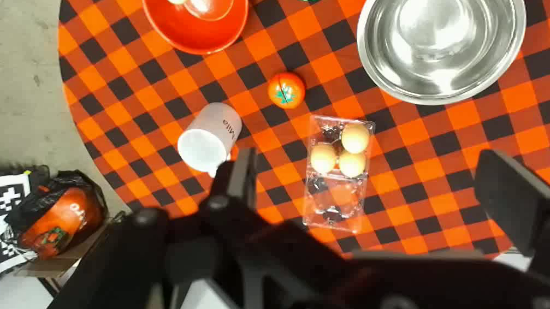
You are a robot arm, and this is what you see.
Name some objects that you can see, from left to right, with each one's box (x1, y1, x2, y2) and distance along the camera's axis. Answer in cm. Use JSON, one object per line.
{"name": "white mug", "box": [178, 103, 242, 177], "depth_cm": 62.2}
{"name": "red tomato", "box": [268, 72, 305, 109], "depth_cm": 61.5}
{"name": "clear plastic egg carton", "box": [303, 115, 375, 233], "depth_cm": 73.6}
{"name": "brown egg", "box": [310, 143, 337, 174], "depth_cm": 65.3}
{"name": "brown egg", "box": [339, 151, 366, 178], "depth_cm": 63.2}
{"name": "brown egg", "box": [341, 123, 370, 153], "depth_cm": 62.0}

